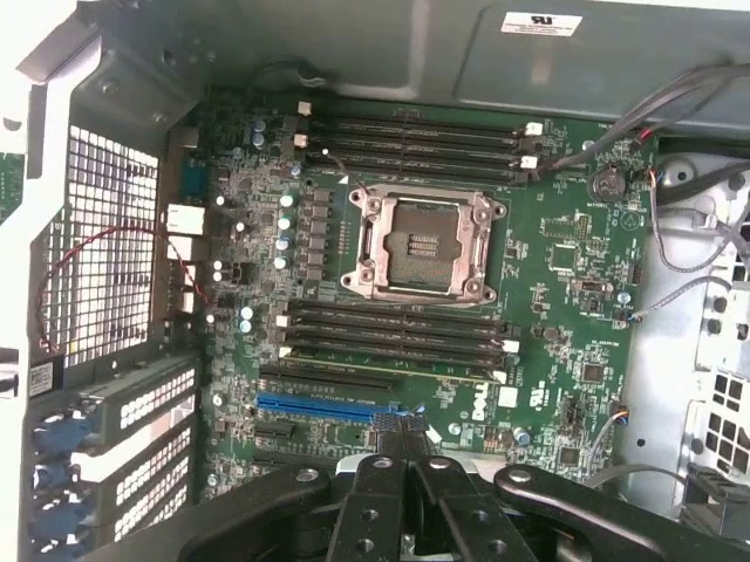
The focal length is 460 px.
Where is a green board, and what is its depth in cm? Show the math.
Pixel: (564, 256)
Edge pixels: (213, 294), (634, 297)
Size in the image = √((634 - 213)² + (297 - 294)²) = 421 px
True size ≈ 28.3 cm
Depth = focal length × true size / size in the image = 460 × 28.3 / 421 = 30.9 cm
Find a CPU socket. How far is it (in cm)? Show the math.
Pixel: (423, 234)
Edge pixels: (359, 240), (486, 251)
Size in the image = √((486 - 359)² + (251 - 240)²) = 127 px
True size ≈ 8.4 cm
Depth = focal length × true size / size in the image = 460 × 8.4 / 127 = 30.4 cm
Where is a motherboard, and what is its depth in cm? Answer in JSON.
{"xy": [400, 264], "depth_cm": 30.8}
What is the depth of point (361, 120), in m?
0.304
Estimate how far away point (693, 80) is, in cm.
20.9
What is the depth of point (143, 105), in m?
0.230
